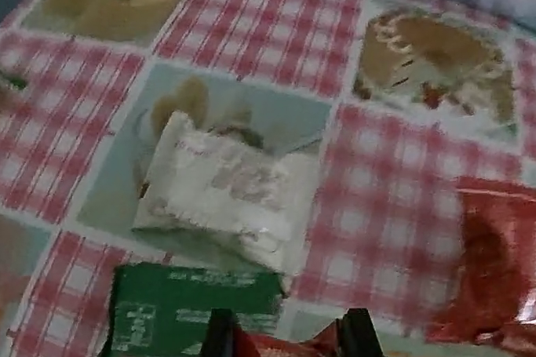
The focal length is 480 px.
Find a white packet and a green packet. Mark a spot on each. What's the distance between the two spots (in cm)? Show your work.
White packet: pixel (209, 183), depth ≈ 23.4 cm
Green packet: pixel (162, 307), depth ≈ 19.7 cm
Difference across the image ≈ 5.6 cm
Depth difference = 23.4 - 19.7 = 3.7 cm
Straight-line distance = √(difference across the image² + depth difference²) = √(5.6² + 3.7²) = 6.7 cm
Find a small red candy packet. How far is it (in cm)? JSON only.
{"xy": [519, 271], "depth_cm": 19.6}
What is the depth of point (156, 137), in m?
0.27
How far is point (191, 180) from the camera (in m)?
0.23
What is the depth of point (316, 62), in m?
0.30
